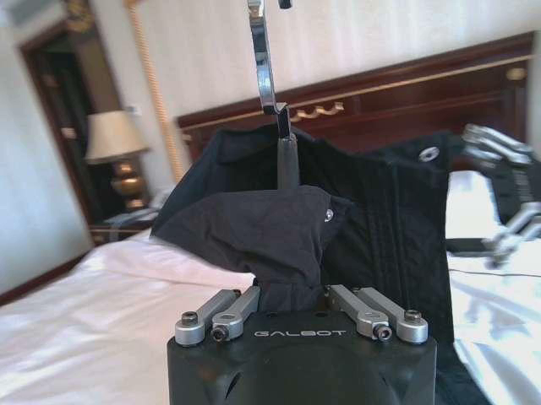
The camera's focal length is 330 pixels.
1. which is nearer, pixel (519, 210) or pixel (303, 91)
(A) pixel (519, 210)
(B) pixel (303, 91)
A
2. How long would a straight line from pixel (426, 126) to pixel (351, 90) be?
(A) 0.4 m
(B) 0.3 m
A
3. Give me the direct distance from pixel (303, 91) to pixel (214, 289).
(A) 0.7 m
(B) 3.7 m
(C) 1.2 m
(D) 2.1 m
C
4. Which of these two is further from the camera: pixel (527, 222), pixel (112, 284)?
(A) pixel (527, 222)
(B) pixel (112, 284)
B
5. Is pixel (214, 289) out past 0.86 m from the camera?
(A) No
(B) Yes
B
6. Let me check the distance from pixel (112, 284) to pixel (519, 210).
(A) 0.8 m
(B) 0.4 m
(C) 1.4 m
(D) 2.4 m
C
